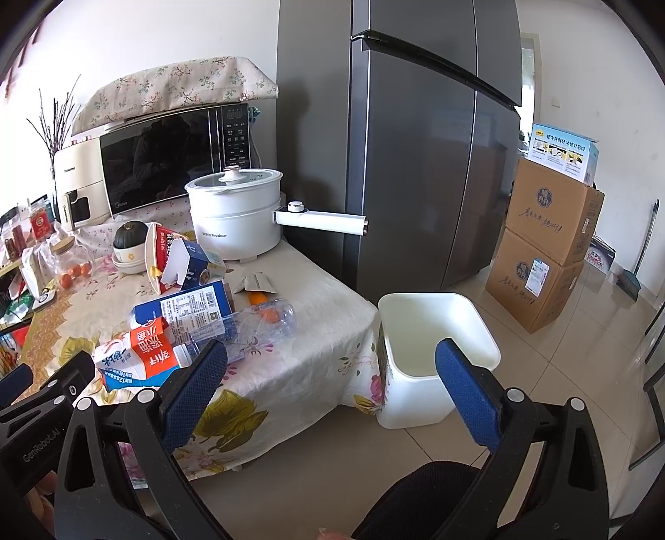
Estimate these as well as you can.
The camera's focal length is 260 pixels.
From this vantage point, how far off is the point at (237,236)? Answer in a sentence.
The depth is 0.527 metres.
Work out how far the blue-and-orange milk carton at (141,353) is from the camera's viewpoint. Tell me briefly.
Roughly 0.257 metres from the viewpoint.
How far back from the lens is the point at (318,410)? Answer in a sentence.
I'd say 0.434 metres.
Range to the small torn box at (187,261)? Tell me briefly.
0.348 metres from the camera.
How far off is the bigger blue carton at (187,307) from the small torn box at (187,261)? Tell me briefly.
roughly 0.070 metres
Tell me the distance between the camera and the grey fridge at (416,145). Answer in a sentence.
The camera is 0.550 metres from the grey fridge at (416,145).
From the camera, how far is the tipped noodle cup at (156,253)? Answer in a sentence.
The tipped noodle cup at (156,253) sits about 0.420 metres away.
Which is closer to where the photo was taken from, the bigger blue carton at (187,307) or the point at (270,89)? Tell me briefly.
the bigger blue carton at (187,307)
